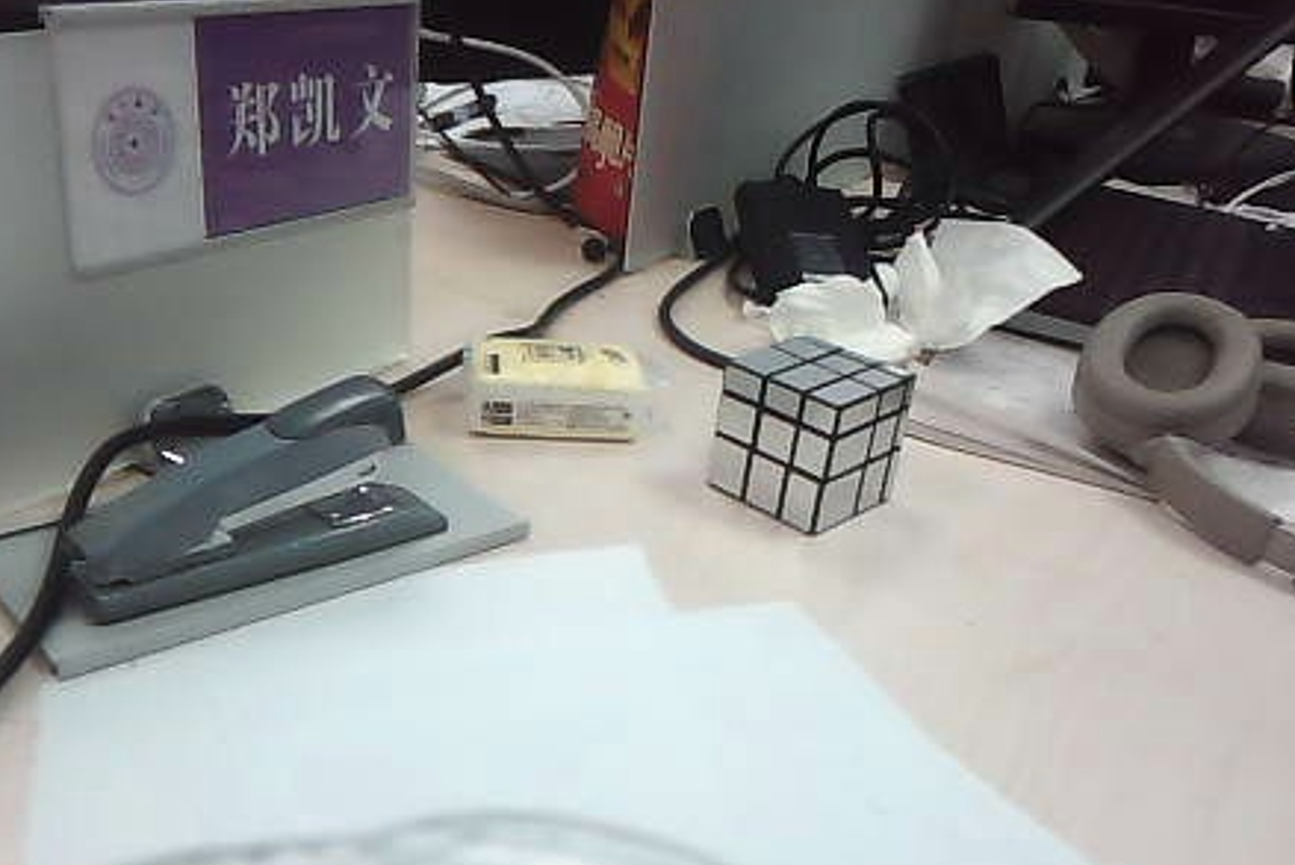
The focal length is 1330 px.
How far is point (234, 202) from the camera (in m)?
0.521
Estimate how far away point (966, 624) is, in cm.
49.6
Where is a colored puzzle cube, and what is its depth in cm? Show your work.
Location: (806, 444)
Opposite edges: (787, 522), (826, 343)
Span in the image = √((826 - 787)² + (522 - 343)²) = 183 px
True span ≈ 7.9 cm
Distance = focal length × true span / span in the image = 1330 × 7.9 / 183 = 57.4 cm
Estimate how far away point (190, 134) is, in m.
0.490
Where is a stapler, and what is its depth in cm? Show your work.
Location: (281, 497)
Opposite edges: (69, 552), (377, 460)
Span in the image = √((377 - 69)² + (552 - 460)²) = 321 px
True span ≈ 10.9 cm
Distance = focal length × true span / span in the image = 1330 × 10.9 / 321 = 45.2 cm
